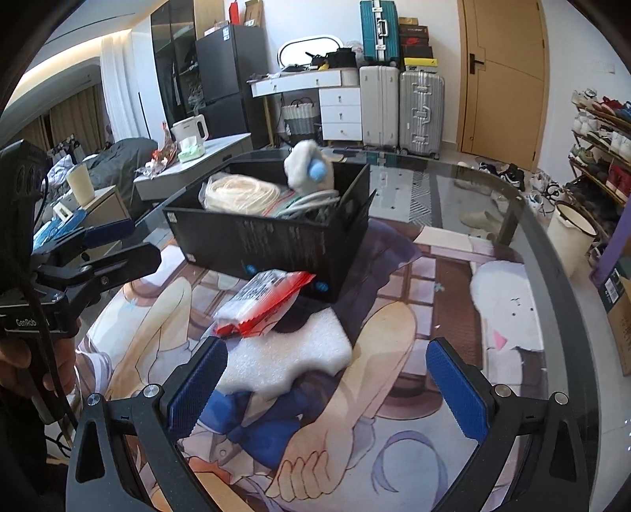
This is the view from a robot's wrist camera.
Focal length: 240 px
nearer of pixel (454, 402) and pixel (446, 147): Pixel (454, 402)
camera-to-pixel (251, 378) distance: 13.0 cm
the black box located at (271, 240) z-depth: 16.8 cm
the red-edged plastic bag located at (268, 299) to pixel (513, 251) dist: 27.5 cm
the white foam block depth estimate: 14.0 cm
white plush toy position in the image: (309, 167)
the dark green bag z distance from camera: Not in this picture
